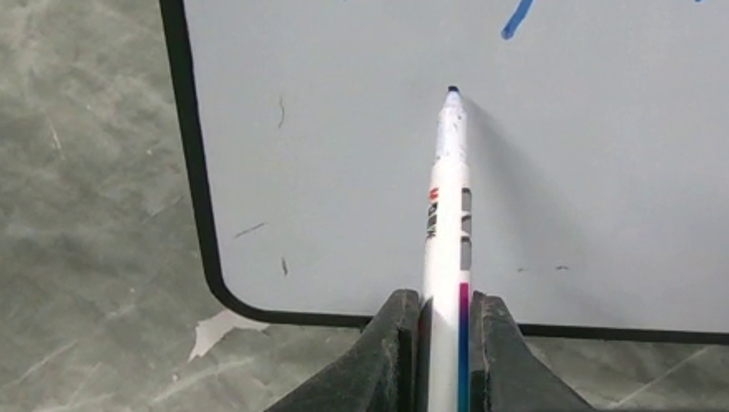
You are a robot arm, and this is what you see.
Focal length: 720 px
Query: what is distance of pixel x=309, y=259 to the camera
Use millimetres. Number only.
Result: 244
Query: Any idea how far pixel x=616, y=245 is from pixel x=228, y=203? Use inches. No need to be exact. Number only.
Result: 5
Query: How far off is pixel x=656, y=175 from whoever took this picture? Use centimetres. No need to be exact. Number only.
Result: 21
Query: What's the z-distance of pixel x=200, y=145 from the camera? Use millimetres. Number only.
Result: 224
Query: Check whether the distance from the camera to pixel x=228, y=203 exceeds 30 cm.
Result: Nope
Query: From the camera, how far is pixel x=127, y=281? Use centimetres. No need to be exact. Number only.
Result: 29
